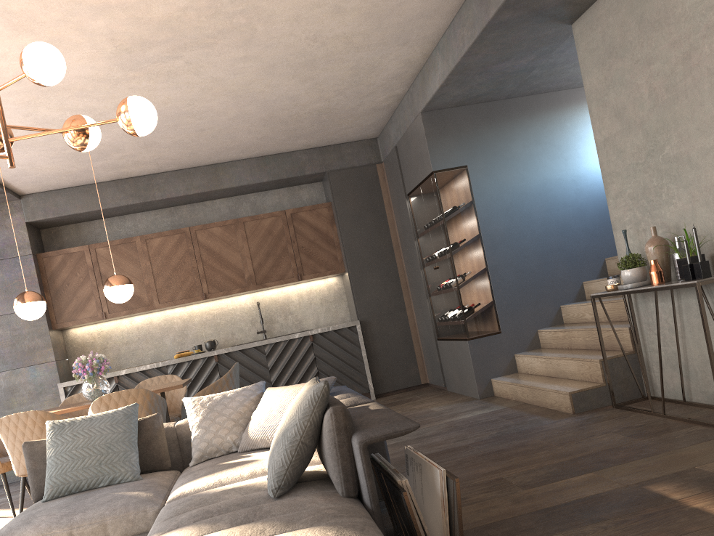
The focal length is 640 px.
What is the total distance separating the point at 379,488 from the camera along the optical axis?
2.89 meters

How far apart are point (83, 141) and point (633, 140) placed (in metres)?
3.39

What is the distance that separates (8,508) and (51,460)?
102 inches

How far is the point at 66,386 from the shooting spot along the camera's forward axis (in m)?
6.88

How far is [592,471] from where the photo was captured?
3.15 meters

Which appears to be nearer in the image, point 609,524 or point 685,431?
point 609,524

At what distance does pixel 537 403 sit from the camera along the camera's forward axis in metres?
5.08

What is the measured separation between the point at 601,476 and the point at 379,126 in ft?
17.0

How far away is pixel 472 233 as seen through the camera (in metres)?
6.13

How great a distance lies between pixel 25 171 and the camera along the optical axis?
6.41 meters

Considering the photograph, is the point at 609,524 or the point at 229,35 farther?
the point at 229,35

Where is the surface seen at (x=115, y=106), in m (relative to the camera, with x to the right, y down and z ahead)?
(-1.95, -1.29, 5.30)

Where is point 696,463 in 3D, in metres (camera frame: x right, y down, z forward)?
(1.60, 0.92, 2.95)

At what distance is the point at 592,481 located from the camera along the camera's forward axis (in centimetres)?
300

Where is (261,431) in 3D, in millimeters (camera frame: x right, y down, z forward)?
(-532, 911, 3509)

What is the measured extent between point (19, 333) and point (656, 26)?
660 cm

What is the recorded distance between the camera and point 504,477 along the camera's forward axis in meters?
3.35

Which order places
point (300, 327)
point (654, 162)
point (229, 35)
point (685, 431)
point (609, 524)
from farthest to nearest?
point (300, 327)
point (229, 35)
point (654, 162)
point (685, 431)
point (609, 524)

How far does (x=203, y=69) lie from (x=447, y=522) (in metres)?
3.87

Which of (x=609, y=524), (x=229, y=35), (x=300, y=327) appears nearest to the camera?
(x=609, y=524)

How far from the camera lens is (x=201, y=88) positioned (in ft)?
17.4

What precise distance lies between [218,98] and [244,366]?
302 cm

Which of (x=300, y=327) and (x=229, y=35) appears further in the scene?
(x=300, y=327)
